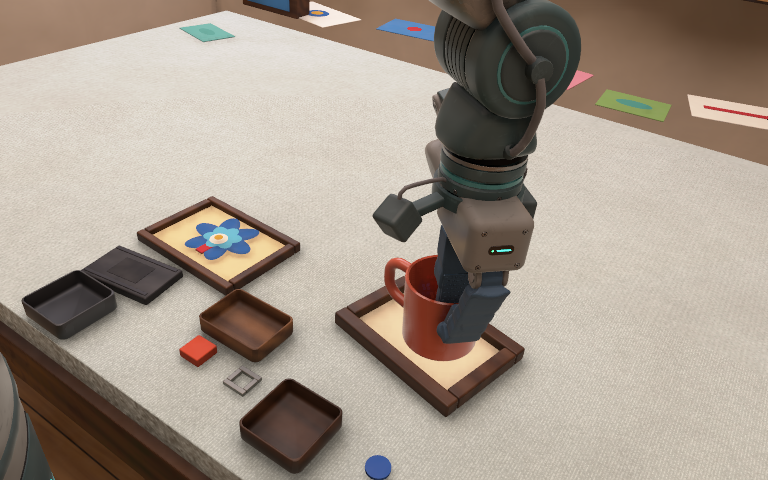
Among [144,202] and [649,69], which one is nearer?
[144,202]

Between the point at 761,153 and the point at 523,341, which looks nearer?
the point at 523,341

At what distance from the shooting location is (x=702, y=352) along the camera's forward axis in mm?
880

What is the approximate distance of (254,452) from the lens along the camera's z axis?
69.4cm

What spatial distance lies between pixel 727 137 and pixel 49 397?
2367 millimetres

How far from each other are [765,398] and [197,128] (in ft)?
3.865

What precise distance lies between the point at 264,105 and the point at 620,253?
901 mm

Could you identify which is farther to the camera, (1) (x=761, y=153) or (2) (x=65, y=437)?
(1) (x=761, y=153)

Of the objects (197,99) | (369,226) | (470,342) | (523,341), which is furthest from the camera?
(197,99)

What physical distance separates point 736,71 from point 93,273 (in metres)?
2.233

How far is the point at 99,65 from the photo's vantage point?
1.637 m

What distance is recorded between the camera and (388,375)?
2.634ft

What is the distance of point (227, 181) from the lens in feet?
3.883

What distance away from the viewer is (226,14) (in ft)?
6.921

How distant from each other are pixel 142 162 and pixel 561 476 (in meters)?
0.968

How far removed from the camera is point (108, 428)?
798 millimetres

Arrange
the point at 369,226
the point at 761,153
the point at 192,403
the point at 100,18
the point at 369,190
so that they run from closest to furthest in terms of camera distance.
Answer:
the point at 192,403 < the point at 369,226 < the point at 369,190 < the point at 761,153 < the point at 100,18

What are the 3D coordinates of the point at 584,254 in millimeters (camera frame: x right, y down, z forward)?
(352, 25, 1063)

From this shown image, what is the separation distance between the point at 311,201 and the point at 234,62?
2.561ft

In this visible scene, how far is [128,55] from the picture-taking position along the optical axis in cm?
171.4

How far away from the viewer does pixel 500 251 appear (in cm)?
42.5

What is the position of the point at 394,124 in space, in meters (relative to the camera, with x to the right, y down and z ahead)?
(0.025, -0.277, 1.455)

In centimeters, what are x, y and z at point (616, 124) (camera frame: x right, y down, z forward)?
(59.4, -29.5, 154.9)
